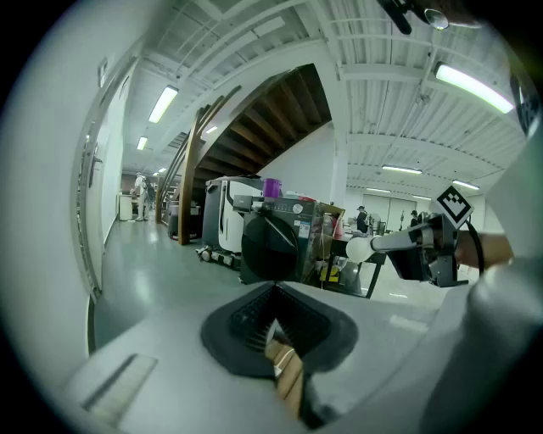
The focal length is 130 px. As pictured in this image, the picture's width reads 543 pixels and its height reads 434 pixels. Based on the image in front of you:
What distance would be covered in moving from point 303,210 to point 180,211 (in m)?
1.94

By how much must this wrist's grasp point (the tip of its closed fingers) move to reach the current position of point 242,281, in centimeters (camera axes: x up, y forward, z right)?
(-57.2, 105.0, -30.7)

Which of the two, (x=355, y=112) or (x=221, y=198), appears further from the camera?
(x=355, y=112)

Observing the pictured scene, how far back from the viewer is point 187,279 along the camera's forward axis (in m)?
1.07

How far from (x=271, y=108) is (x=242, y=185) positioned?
114.9 centimetres

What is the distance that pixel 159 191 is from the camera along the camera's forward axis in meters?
2.72

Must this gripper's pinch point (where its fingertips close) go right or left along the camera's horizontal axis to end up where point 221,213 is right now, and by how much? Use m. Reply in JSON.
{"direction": "left", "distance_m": 0.574}

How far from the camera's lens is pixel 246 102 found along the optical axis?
4.122 ft

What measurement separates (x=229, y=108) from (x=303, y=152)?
1510 mm

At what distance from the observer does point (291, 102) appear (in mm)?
1420

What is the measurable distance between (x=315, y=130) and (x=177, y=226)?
3043mm

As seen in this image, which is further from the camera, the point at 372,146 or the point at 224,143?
the point at 372,146

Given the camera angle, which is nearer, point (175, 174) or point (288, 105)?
point (288, 105)

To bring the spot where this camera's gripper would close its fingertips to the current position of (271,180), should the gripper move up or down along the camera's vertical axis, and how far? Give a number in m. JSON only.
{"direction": "up", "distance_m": 0.373}

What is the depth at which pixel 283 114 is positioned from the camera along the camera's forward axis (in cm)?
166.0

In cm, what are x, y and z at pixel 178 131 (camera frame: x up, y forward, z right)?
(213.1, 237.6, -231.8)

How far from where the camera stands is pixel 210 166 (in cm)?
203.0

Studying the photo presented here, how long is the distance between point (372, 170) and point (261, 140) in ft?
12.55

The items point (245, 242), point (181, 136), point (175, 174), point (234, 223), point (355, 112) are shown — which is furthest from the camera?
point (181, 136)

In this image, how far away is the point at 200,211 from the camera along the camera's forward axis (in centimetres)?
231.0

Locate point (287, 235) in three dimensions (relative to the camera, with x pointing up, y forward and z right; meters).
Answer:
(-0.116, 0.851, 0.096)

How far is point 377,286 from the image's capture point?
1430mm

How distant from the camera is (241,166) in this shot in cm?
236.1

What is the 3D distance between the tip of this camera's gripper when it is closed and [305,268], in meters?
0.83

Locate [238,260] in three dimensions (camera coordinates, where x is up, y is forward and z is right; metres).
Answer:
(-0.462, 1.324, -0.368)

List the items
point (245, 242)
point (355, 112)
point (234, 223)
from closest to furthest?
1. point (245, 242)
2. point (234, 223)
3. point (355, 112)

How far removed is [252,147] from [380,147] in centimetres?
302.9
